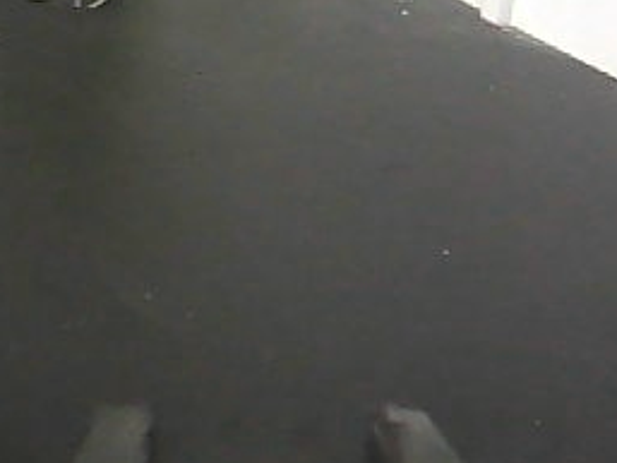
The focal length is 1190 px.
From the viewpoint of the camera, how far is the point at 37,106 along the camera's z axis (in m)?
0.846

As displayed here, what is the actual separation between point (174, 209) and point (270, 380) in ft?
0.577

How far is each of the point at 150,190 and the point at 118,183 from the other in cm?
2.2

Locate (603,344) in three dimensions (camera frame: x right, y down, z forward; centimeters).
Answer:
(16.7, 6.4, 68.3)

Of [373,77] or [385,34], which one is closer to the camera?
[373,77]

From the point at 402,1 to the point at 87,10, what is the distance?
31.3 centimetres

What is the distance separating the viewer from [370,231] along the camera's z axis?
0.754 meters

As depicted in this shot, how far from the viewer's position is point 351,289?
0.692m

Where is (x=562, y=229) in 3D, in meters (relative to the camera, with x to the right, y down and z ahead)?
(0.169, -0.002, 0.797)

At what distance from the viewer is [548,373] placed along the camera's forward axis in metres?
0.649

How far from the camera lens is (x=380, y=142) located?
2.852 ft

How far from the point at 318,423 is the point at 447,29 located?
59.9 centimetres

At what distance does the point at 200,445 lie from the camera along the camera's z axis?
55.4 centimetres

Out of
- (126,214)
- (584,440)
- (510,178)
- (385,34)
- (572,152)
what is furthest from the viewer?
(385,34)

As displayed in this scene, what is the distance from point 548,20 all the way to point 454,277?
45.7cm

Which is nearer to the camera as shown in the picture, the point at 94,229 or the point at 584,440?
the point at 584,440

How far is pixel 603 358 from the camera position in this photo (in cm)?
66.8

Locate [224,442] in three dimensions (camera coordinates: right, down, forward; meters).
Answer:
(-0.039, 0.099, 0.558)

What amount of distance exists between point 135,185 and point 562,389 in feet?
0.978

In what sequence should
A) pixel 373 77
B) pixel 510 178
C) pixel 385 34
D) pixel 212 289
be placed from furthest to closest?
pixel 385 34 → pixel 373 77 → pixel 510 178 → pixel 212 289

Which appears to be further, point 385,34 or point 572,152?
point 385,34

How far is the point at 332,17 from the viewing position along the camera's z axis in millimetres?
1088

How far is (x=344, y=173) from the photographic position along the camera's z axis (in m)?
0.816
